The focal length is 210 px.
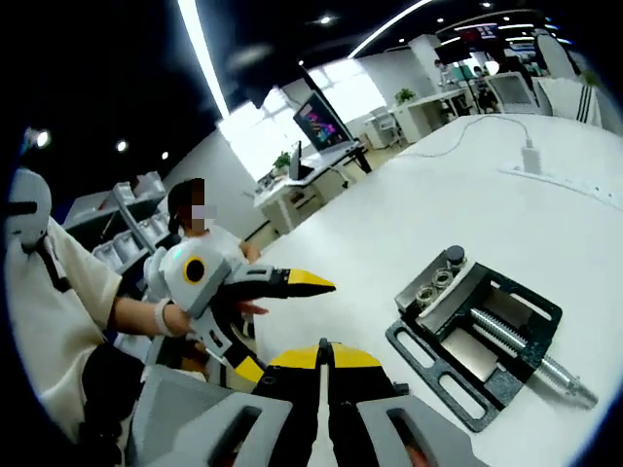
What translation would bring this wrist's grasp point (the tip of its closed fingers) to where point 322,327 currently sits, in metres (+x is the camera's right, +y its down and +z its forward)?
(-0.003, 0.050, 0.149)

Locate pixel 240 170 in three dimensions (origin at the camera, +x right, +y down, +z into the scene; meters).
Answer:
(-1.666, -1.580, 3.800)

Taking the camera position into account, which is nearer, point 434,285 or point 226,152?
point 434,285

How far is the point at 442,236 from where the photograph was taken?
0.880 ft

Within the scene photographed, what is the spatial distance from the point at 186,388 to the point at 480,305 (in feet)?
1.104

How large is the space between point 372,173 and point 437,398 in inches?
26.98

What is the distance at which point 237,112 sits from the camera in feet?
10.679

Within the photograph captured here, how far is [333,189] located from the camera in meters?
3.058

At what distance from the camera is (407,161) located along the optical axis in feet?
1.916

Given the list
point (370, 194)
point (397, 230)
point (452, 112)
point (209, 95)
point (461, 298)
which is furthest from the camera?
point (452, 112)

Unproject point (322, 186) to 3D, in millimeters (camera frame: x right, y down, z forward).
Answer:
(8, -952, 3107)

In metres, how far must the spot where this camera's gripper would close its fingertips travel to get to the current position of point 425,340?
0.104

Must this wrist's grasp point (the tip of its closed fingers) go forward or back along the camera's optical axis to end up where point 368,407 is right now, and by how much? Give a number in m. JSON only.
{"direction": "back", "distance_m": 0.076}

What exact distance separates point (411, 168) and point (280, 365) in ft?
1.943

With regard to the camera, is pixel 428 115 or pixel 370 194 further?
pixel 428 115

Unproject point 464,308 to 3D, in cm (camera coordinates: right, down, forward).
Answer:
(11.8, 5.1, 13.7)

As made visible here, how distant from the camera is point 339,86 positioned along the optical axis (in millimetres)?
3411

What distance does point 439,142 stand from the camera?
1.880ft

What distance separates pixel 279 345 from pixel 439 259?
9.98 inches

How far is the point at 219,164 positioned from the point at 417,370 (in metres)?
4.494

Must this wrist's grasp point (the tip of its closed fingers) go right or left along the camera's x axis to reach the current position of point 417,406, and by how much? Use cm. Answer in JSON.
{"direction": "right", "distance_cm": 2.6}

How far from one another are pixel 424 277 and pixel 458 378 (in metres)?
0.105

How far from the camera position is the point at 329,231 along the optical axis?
19.77 inches

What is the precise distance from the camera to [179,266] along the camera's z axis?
6.46 inches

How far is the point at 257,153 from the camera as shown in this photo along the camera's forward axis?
376.0 centimetres

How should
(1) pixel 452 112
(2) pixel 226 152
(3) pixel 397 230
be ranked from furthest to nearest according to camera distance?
1. (2) pixel 226 152
2. (1) pixel 452 112
3. (3) pixel 397 230

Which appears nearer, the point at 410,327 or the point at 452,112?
the point at 410,327
